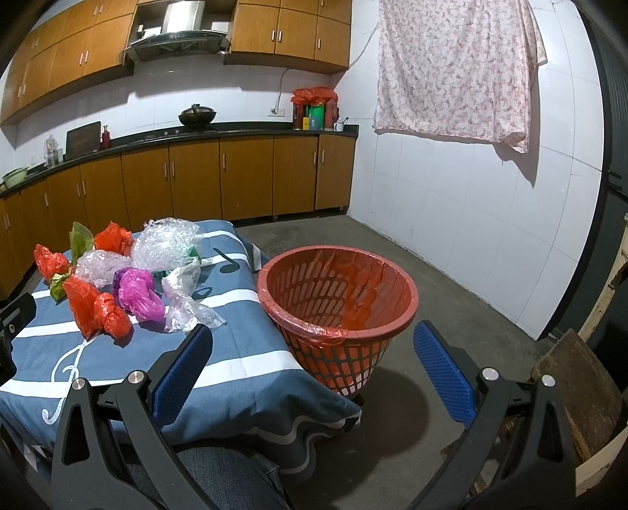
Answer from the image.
Question: I'd like to know the distance between the flowered cloth at column 455, row 71 and point column 498, row 279. (in cm) Tell me briefly.
Answer: That's roughly 122.1 cm.

Question: What's the distance to the flowered cloth at column 455, row 71 from the camera position? (in cm) Tell me briefly.
Answer: Its depth is about 90.8 cm.

Question: How much more depth does point column 155, row 316 have than point column 266, row 403? (in cm) Tell me briefly.
Answer: Point column 155, row 316 is 4.5 cm farther back.

